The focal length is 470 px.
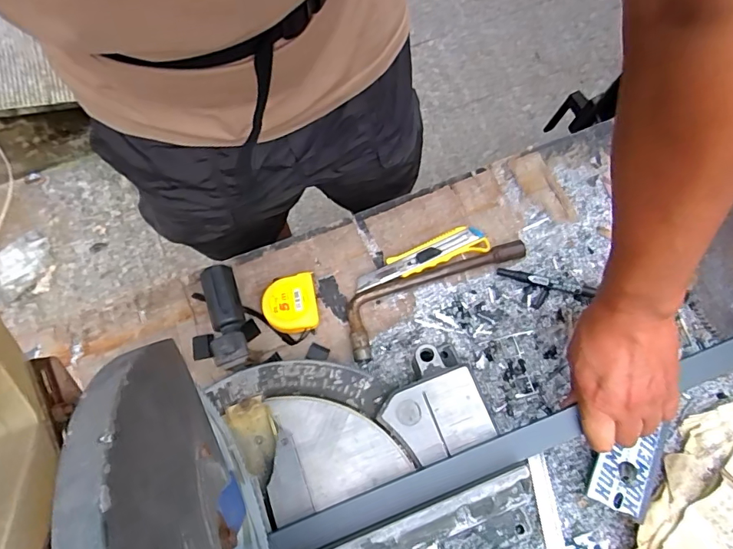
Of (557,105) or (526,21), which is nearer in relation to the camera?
(557,105)

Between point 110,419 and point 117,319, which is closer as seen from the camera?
point 110,419

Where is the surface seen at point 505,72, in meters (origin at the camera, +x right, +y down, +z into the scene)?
(0.465, -0.674, 1.551)

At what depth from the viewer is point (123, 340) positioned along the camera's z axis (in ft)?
2.011

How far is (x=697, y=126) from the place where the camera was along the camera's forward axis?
10.84 inches

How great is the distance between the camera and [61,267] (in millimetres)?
1443

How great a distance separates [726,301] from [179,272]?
1279mm

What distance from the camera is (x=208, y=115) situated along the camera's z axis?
1.680 ft

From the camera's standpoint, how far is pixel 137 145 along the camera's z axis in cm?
57.0

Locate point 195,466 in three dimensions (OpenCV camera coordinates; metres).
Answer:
(-0.105, 0.118, 0.295)

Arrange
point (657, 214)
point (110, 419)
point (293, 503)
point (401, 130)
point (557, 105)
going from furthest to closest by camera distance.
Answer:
point (557, 105) → point (401, 130) → point (293, 503) → point (657, 214) → point (110, 419)

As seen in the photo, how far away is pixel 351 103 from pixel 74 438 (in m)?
0.489

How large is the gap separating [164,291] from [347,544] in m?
0.397

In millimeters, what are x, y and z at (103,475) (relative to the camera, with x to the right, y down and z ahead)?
(-115, 88, 212)

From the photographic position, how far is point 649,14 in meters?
0.267

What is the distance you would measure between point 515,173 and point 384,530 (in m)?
0.483

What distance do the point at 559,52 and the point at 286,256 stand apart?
1432 millimetres

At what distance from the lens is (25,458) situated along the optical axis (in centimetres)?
29.2

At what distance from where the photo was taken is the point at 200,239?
79.7 cm

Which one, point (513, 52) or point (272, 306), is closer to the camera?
point (272, 306)

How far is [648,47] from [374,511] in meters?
0.446

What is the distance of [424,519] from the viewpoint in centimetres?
40.2

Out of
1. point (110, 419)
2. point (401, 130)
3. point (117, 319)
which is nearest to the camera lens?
point (110, 419)
